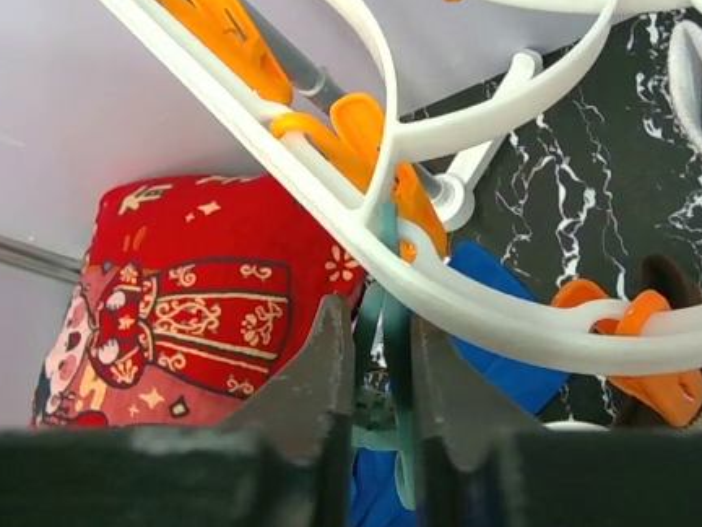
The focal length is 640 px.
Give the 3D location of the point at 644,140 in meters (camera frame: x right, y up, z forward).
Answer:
(0.281, 0.118, 0.586)

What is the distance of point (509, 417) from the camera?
0.083m

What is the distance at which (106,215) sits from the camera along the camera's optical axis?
2.586 ft

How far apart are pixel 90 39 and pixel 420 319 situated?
601mm

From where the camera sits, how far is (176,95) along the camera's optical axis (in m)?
0.696

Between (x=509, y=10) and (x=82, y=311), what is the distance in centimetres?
54.6

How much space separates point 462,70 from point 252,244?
299 millimetres

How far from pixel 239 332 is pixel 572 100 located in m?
0.415

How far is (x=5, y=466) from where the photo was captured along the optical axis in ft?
0.114

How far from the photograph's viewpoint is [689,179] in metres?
0.551

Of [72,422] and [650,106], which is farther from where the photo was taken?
[72,422]

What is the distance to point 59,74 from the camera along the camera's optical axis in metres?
0.652

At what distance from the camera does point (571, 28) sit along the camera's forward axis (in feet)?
2.114

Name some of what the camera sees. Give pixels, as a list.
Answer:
- teal peg (385, 376)
- orange peg (667, 394)

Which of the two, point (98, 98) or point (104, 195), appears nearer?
point (98, 98)

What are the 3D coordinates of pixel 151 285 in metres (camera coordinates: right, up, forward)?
(-0.199, -0.022, 0.657)

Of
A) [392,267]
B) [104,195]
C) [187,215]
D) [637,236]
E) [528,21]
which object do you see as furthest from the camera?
[104,195]

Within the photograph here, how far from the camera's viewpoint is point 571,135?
2.067ft
